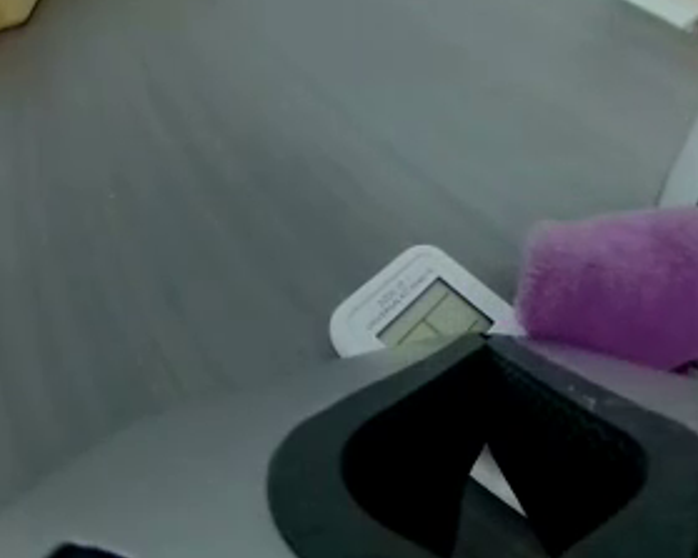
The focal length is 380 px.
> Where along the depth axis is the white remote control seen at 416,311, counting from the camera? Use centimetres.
It's about 12.3 centimetres away.
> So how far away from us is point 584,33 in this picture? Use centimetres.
31.5 centimetres.
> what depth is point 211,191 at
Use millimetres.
Point 211,191 sits about 173 millimetres away.
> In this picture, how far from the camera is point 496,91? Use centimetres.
The depth is 22.7 centimetres.
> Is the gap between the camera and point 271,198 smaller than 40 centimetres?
yes
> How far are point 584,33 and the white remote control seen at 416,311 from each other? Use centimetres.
Estimated: 42.6 centimetres.
